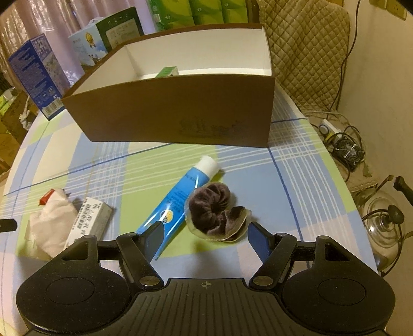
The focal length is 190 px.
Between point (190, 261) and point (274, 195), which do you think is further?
point (274, 195)

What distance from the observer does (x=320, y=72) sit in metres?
0.57

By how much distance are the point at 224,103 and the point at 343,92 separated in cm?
77.6

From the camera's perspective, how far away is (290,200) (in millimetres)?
220

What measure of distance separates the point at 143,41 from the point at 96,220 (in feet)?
1.33

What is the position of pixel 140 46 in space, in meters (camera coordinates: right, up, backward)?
(-0.159, 0.323, -0.370)

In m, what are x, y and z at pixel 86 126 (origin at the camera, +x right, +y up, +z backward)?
(-0.222, 0.098, -0.300)

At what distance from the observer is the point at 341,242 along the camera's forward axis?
17.8 cm

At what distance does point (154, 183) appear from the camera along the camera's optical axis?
0.27 m

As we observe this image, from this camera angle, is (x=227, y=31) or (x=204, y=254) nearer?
(x=204, y=254)

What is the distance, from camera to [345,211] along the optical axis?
0.20m

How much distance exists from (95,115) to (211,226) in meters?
0.26

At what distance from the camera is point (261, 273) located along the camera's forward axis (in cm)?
6.2

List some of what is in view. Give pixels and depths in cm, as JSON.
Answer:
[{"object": "green packet", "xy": [167, 72], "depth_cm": 32.4}, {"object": "dark brown fabric scrunchie", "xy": [215, 211], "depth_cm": 19.2}, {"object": "blue plastic tube", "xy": [178, 196], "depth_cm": 23.4}, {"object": "brown cardboard box", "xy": [181, 114], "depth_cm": 24.2}]

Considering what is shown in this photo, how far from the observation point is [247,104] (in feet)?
0.68

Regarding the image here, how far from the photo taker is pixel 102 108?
25.5 cm

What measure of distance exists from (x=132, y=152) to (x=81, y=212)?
13.2 centimetres

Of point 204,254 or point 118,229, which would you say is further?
point 118,229
